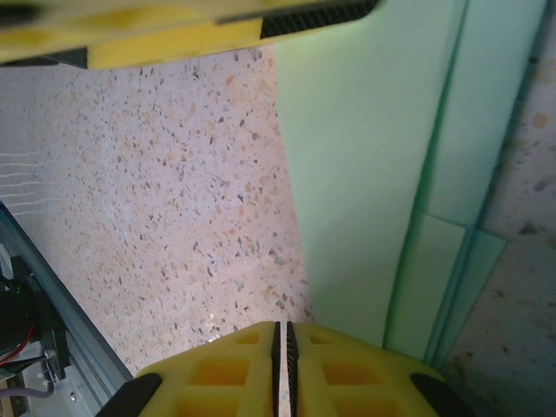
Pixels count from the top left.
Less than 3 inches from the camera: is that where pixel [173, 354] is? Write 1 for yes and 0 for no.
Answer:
0
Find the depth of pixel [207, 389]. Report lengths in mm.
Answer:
57 millimetres
